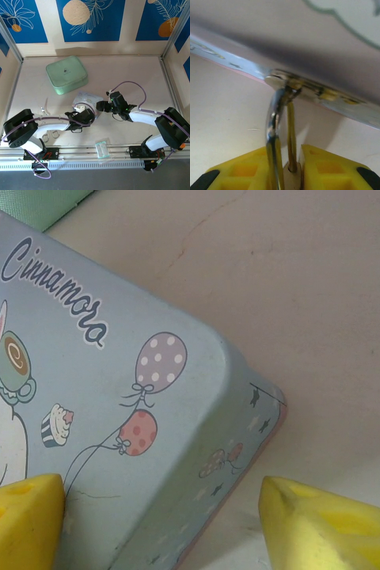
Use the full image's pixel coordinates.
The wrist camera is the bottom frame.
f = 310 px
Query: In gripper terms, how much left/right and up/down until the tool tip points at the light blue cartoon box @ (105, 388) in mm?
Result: left 17 / up 30
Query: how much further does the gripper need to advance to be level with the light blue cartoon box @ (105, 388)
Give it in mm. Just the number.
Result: 10
